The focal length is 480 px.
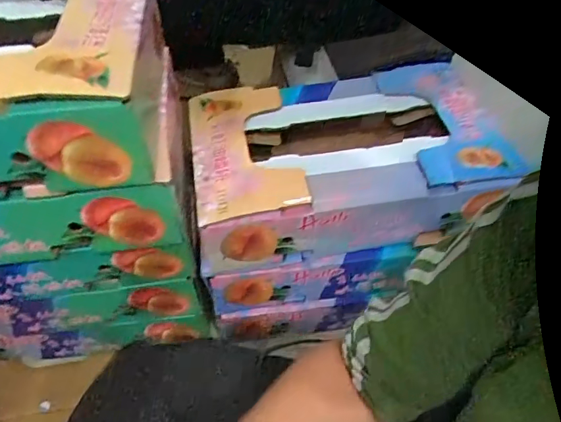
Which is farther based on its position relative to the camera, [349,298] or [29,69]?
[349,298]

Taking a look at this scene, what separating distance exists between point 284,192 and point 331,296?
8.01 inches

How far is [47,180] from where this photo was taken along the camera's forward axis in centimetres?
42.5

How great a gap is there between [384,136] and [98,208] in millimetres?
415

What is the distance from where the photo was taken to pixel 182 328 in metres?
0.711

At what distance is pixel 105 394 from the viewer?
0.608 meters

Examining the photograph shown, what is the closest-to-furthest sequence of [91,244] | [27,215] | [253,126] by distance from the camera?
[27,215] → [91,244] → [253,126]

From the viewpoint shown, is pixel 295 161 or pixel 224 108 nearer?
pixel 295 161

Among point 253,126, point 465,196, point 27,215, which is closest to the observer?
point 27,215

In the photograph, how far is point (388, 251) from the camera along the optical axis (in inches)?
25.13

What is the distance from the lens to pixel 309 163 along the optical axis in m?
0.607

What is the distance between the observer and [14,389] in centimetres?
75.7

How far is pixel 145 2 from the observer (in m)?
0.501

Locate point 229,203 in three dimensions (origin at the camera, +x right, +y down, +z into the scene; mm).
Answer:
(-59, -9, 560)

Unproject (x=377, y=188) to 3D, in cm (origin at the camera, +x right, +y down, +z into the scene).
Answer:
(11.6, -2.7, 58.0)

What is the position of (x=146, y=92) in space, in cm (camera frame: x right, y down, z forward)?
(-18.4, -16.2, 66.4)

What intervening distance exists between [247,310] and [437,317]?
0.360 m

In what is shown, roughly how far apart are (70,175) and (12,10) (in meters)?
0.237

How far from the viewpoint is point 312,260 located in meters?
0.630

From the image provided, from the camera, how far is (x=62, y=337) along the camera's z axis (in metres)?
0.697

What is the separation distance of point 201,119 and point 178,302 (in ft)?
0.831

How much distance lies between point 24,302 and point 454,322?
513 mm

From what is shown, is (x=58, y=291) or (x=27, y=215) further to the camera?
(x=58, y=291)
